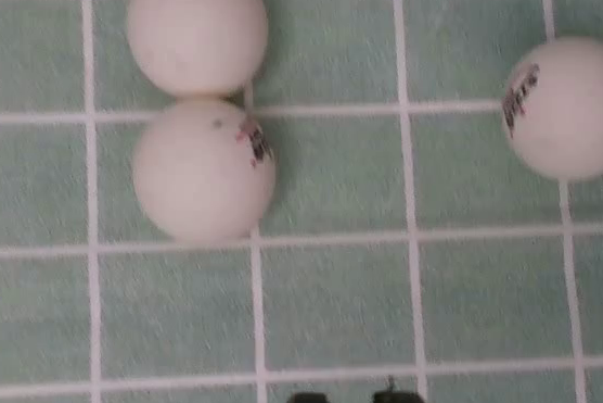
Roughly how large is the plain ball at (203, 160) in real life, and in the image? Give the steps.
Real size ≈ 3.9 cm
Endpoints: (203, 99), (203, 242)
Size in the image = 242 − 99 = 143 px
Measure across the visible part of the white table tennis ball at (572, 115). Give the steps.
Real size ≈ 3.9 cm
Endpoints: (572, 38), (572, 179)
Size in the image = 179 − 38 = 141 px
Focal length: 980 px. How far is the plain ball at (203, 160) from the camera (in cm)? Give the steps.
Depth = focal length × real size ÷ size in the image = 980 × 3.9 ÷ 143 = 26.7 cm
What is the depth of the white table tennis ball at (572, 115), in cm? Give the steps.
Depth = focal length × real size ÷ size in the image = 980 × 3.9 ÷ 141 = 27.1 cm
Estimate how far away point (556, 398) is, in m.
0.291
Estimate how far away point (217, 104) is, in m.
0.265
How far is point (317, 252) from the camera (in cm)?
29.3
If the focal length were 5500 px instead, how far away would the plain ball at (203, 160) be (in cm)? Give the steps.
Depth = focal length × real size ÷ size in the image = 5500 × 3.9 ÷ 143 = 150.0 cm
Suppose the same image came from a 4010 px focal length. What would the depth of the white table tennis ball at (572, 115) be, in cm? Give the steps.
Depth = focal length × real size ÷ size in the image = 4010 × 3.9 ÷ 141 = 110.9 cm
